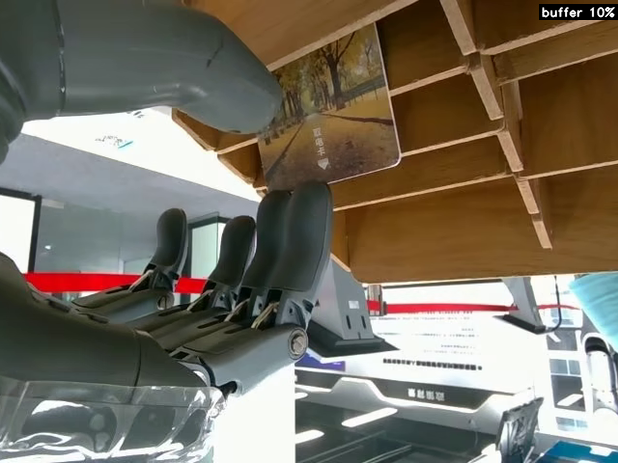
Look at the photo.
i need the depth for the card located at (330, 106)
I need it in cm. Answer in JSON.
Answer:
{"value_cm": 14.0}
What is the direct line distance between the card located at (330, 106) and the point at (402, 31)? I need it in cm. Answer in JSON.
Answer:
{"value_cm": 3.1}
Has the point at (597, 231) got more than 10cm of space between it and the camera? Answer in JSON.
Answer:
{"value": true}
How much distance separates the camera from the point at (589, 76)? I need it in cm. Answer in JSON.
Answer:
{"value_cm": 14.7}
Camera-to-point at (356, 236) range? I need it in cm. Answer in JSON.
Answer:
{"value_cm": 23.7}
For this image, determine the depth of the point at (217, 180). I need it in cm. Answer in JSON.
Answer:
{"value_cm": 48.4}
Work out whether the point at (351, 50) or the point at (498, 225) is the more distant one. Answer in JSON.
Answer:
{"value": "point at (498, 225)"}
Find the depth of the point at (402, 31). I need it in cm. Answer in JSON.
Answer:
{"value_cm": 13.5}
